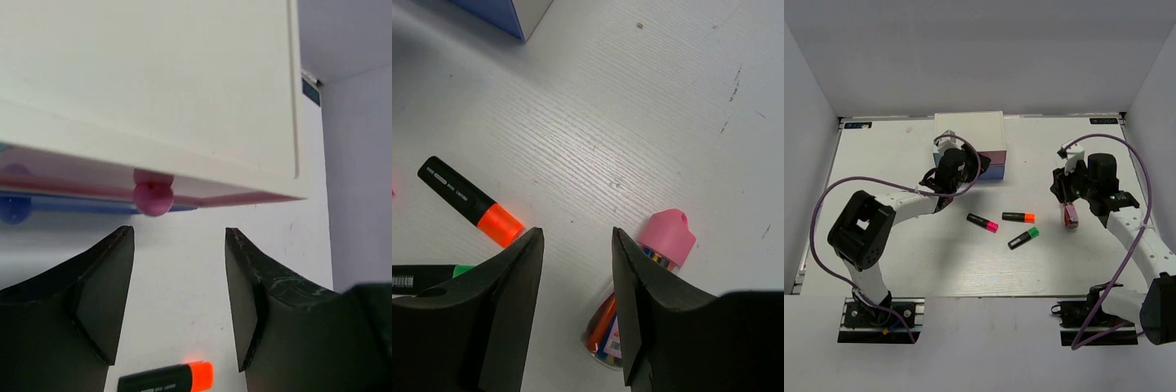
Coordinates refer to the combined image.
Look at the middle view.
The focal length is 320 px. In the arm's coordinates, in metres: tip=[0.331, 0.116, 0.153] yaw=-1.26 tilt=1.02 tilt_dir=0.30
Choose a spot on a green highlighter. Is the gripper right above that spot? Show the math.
Green highlighter: at (419, 278)
Going straight down, the gripper lands at: (581, 239)
Error right in the picture ~ -0.137 m
Error up in the picture ~ -0.035 m
Picture right, in the arm's axes = (cos(yaw), sin(yaw)) = (cos(-1.26), sin(-1.26)) = (0.306, -0.952)
Picture up, in the arm's axes = (-sin(yaw), cos(yaw)) = (0.952, 0.306)
Move = error right * picture right + error up * picture up = -0.137 * (0.306, -0.952) + (-0.035) * (0.952, 0.306) = (-0.075, 0.120) m
New position = tip + move = (0.331, 0.116) + (-0.075, 0.120) = (0.256, 0.236) m
Length of the move = sqrt((-0.075)**2 + 0.120**2) = 0.142 m
Lined up (within 0.02 m)? 0.142 >= 0.02, so no
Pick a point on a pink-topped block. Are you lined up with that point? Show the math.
Pink-topped block: at (664, 237)
Going straight down, the gripper lands at: (581, 239)
Error right in the picture ~ 0.066 m
Error up in the picture ~ 0.002 m
Picture right, in the arm's axes = (cos(yaw), sin(yaw)) = (cos(-1.26), sin(-1.26)) = (0.306, -0.952)
Picture up, in the arm's axes = (-sin(yaw), cos(yaw)) = (0.952, 0.306)
Move = error right * picture right + error up * picture up = 0.066 * (0.306, -0.952) + 0.002 * (0.952, 0.306) = (0.022, -0.062) m
New position = tip + move = (0.331, 0.116) + (0.022, -0.062) = (0.353, 0.054) m
Length of the move = sqrt(0.022**2 + (-0.062)**2) = 0.066 m
Lined up (within 0.02 m)? 0.066 >= 0.02, so no
